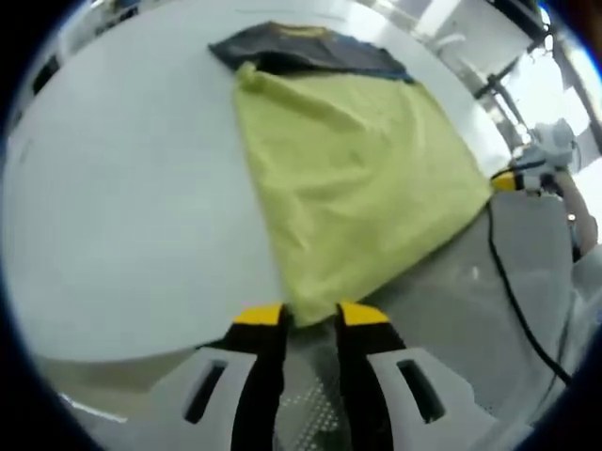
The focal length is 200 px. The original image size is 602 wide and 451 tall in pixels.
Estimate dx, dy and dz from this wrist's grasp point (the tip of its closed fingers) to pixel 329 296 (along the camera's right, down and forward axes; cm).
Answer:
(1.7, 0.3, 0.8)

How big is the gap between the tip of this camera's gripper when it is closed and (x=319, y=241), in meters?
0.040

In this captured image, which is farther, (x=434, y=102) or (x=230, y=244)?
(x=434, y=102)

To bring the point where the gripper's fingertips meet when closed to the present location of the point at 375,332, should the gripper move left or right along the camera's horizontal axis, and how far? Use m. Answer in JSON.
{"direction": "right", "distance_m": 0.033}

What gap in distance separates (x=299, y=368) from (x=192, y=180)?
0.534ft

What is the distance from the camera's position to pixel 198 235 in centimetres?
12.4

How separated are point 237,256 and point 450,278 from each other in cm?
21.4

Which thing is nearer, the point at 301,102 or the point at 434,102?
the point at 301,102

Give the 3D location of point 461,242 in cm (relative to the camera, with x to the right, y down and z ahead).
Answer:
(18.8, 2.8, 19.3)

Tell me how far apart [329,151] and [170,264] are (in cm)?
15.3

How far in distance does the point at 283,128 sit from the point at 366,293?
0.501 feet

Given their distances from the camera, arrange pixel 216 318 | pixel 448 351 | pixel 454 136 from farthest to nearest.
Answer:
pixel 454 136 > pixel 448 351 > pixel 216 318

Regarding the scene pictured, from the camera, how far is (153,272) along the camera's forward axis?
107 millimetres

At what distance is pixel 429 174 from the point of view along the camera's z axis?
195 millimetres

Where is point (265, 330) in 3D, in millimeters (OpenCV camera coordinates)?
(-20, 52, 82)

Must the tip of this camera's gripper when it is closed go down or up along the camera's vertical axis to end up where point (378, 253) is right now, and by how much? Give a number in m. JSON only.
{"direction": "up", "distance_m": 0.024}

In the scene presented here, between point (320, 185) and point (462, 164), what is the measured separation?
24.7 centimetres

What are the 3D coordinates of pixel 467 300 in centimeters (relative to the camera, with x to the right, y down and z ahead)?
(19.7, 9.9, 17.4)

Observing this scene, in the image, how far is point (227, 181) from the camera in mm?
140

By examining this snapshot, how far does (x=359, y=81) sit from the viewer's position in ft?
0.702

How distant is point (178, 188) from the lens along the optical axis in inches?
5.04

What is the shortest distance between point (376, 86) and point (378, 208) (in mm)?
188

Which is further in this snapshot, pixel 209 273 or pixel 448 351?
pixel 448 351

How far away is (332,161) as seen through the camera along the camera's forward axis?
0.530 ft

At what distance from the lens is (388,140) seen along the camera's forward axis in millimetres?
187

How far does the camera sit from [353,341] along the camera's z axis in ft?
0.233

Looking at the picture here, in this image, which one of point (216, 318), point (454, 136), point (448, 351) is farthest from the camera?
point (454, 136)
